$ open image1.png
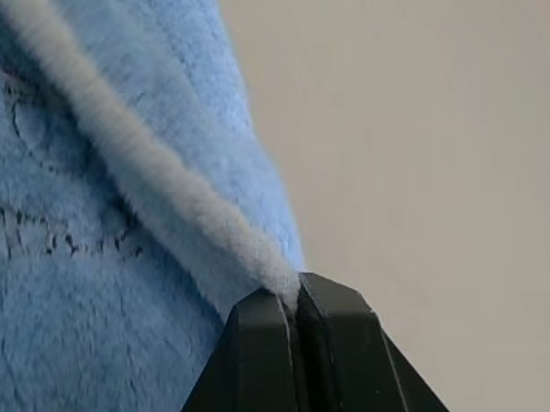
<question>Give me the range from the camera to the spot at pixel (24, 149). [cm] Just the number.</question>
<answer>9</answer>
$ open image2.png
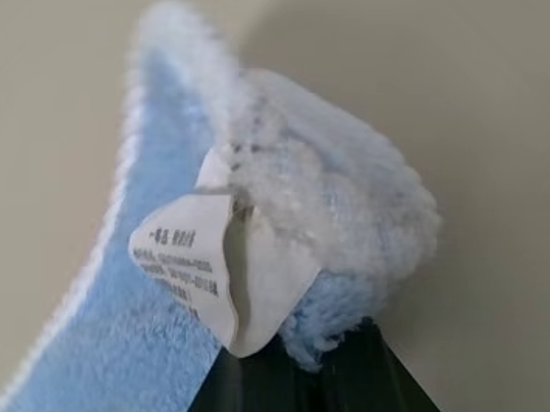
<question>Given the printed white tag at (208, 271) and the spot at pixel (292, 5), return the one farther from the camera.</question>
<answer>spot at pixel (292, 5)</answer>
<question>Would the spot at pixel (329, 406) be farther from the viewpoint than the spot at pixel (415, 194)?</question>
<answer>No.</answer>
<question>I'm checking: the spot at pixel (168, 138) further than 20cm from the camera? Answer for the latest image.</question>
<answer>No.</answer>
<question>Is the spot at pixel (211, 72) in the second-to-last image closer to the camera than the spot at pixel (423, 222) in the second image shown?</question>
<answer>No.</answer>
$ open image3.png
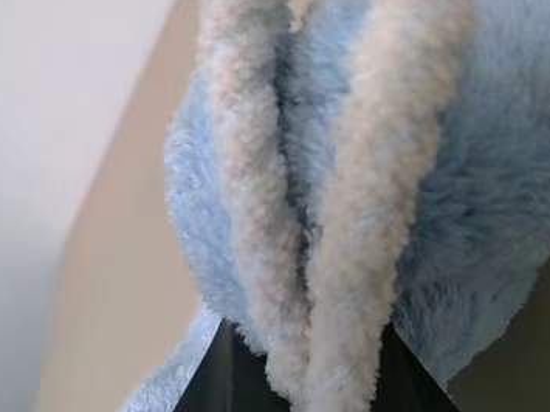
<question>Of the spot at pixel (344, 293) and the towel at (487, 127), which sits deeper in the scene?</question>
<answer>towel at (487, 127)</answer>
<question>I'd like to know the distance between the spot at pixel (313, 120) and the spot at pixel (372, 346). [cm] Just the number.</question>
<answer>2</answer>
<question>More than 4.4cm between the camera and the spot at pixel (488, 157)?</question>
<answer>Yes.</answer>
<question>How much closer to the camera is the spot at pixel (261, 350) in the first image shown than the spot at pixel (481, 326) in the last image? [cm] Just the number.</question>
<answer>2</answer>
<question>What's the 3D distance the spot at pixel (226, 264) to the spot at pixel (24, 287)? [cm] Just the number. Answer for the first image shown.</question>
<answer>3</answer>
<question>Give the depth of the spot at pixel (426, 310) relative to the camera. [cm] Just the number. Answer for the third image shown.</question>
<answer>9</answer>
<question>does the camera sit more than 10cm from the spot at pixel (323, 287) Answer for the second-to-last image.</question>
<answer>No.</answer>
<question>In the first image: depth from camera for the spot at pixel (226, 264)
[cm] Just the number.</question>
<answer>9</answer>
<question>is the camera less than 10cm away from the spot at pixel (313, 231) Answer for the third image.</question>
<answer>Yes.</answer>
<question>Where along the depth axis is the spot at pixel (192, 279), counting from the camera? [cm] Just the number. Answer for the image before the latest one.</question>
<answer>8</answer>
